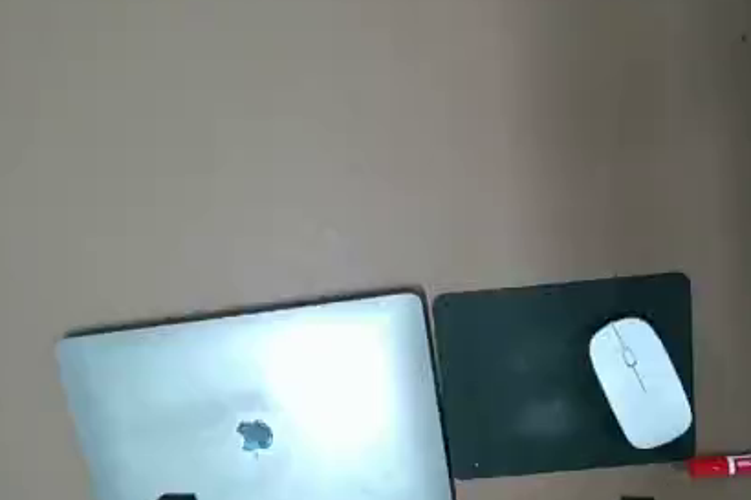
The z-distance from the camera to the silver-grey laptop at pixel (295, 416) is 58.5 centimeters.
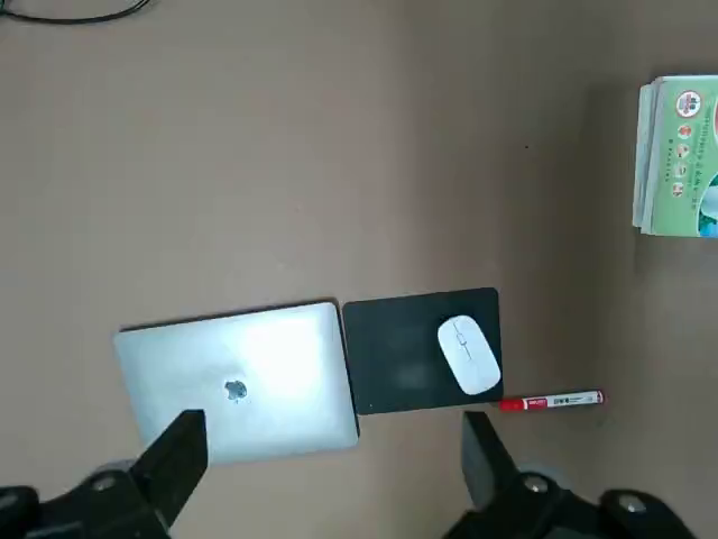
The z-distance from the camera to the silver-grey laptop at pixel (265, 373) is 58.9 centimeters.
